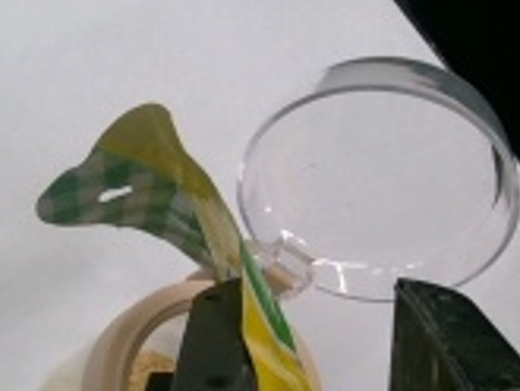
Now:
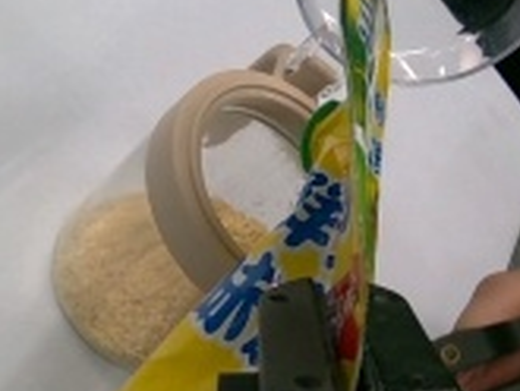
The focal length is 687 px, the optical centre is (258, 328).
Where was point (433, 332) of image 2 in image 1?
out of view
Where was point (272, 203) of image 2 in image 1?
out of view
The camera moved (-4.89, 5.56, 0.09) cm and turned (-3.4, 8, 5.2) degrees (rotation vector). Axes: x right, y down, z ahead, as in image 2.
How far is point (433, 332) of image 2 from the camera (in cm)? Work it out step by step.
In image 1: out of view, so can't triangulate
Estimated depth ~ 38.4 cm
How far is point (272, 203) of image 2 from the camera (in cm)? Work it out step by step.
In image 1: out of view, so can't triangulate
Estimated depth ~ 24.7 cm
